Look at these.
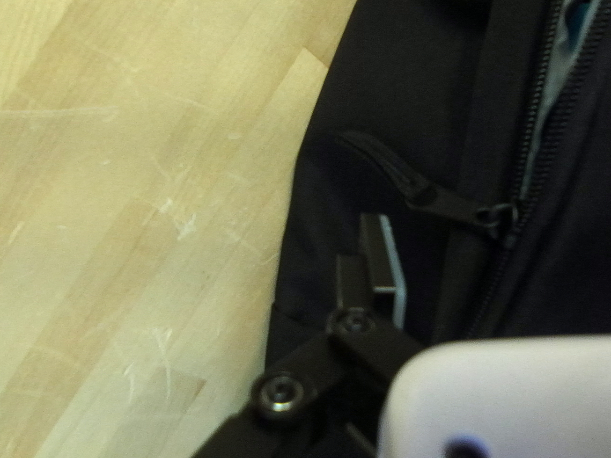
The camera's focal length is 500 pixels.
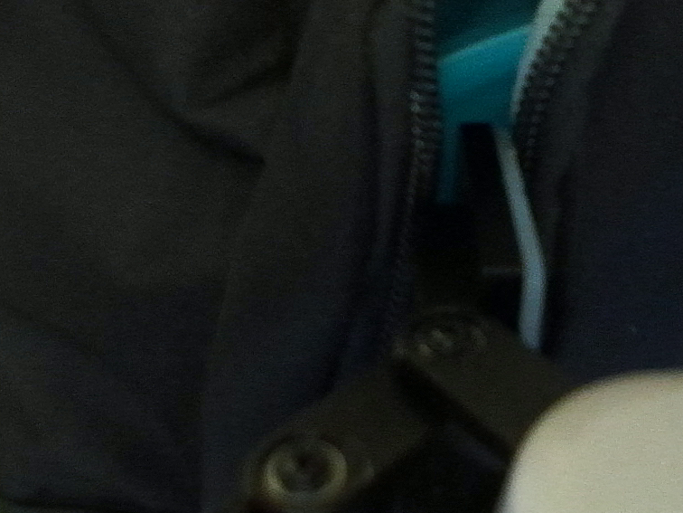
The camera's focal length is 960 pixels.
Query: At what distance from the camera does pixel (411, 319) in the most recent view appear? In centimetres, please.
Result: About 10.9 cm.
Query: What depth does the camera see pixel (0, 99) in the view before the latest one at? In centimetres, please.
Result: Somewhere near 19.0 cm.
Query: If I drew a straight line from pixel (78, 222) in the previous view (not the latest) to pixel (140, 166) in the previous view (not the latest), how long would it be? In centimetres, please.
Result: 3.5 cm
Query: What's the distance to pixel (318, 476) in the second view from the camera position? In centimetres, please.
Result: Roughly 9.6 cm from the viewpoint.
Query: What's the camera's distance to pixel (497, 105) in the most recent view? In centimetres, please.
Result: It's about 15.1 cm away.
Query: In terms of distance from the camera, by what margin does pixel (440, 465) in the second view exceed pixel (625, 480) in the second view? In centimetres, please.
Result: Just about 3.2 cm.
